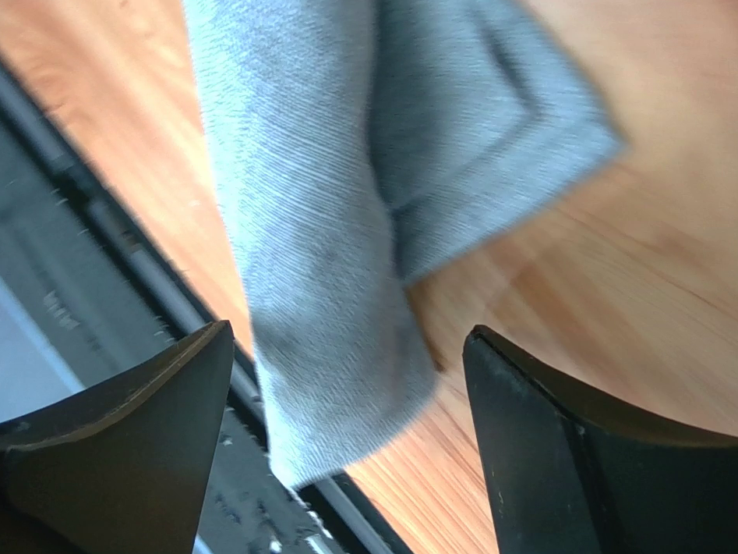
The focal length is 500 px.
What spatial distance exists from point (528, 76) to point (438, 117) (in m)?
0.026

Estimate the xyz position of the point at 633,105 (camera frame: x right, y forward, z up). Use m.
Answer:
(0.061, 0.118, 0.040)

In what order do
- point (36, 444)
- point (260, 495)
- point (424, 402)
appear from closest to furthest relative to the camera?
point (36, 444) < point (424, 402) < point (260, 495)

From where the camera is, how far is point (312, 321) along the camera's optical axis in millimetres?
135

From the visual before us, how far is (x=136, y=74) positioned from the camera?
0.642 feet

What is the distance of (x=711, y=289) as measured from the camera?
124 mm

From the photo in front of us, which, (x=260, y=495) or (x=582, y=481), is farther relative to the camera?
(x=260, y=495)

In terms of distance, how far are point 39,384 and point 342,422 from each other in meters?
0.330

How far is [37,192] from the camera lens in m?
0.267

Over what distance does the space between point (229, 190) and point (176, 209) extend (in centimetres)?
9.7

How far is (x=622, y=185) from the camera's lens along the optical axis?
12.6 centimetres

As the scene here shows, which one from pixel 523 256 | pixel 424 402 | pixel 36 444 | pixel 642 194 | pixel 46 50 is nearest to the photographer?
pixel 36 444

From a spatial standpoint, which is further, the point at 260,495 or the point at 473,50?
the point at 260,495

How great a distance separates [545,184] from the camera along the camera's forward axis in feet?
0.439

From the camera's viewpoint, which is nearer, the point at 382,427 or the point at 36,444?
the point at 36,444

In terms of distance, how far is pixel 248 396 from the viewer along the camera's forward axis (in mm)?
256

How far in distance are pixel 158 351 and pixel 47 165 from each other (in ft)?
0.387

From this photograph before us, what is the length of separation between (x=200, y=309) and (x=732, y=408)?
0.729 feet

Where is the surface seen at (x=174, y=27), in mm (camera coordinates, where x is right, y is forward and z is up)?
(-70, 177, 90)

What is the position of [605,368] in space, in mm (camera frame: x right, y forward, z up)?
(67, 145, -26)

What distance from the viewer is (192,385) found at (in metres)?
0.113

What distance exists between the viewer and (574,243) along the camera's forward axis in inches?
5.37

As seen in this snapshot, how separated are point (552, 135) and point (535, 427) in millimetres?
75
